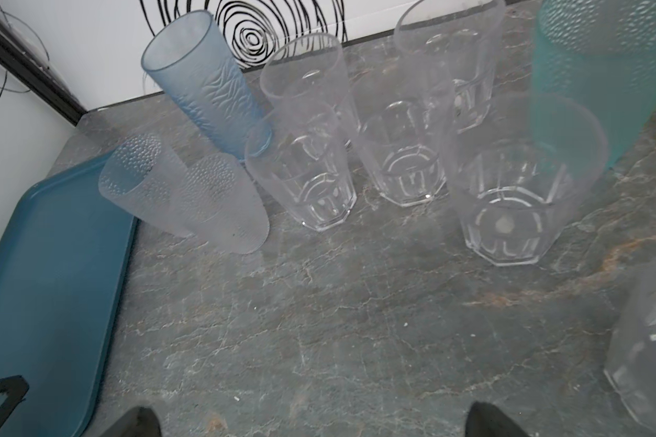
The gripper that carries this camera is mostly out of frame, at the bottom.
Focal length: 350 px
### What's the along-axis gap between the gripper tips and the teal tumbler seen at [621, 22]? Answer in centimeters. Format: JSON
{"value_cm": 19}

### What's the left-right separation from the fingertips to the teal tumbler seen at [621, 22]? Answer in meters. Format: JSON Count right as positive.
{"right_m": 0.20}

